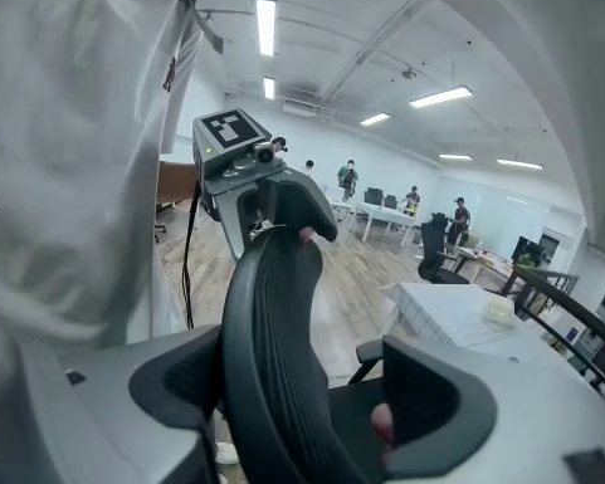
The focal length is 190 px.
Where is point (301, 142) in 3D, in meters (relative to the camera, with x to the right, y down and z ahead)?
(-0.044, -2.995, 5.299)

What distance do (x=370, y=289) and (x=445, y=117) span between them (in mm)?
5165

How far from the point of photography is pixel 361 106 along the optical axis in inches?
191.86

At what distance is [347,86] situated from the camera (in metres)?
3.901

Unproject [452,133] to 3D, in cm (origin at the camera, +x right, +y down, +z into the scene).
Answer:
(475.6, -341.8, 454.6)

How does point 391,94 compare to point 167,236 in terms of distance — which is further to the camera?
point 391,94

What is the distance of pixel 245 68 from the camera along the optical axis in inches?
131.60

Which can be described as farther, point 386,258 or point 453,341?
point 386,258

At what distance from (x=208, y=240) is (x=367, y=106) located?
567.4 cm

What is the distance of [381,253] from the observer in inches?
143.37

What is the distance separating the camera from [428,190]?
6130 mm

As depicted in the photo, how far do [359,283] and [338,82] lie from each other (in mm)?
4393

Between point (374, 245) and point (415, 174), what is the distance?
397.1 centimetres

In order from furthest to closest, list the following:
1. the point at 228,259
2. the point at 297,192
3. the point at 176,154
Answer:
the point at 176,154 > the point at 228,259 > the point at 297,192

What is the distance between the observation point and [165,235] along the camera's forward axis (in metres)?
2.458

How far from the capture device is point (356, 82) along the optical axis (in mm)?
3640

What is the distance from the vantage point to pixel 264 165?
0.653 feet

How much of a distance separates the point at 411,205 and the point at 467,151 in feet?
8.957

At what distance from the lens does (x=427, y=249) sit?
2.137 m

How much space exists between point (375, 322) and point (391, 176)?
5.592 metres

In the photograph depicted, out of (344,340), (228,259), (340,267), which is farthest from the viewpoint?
(340,267)

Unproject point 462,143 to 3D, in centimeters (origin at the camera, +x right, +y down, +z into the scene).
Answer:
(546.0, -332.9, 484.2)

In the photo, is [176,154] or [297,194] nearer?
[297,194]
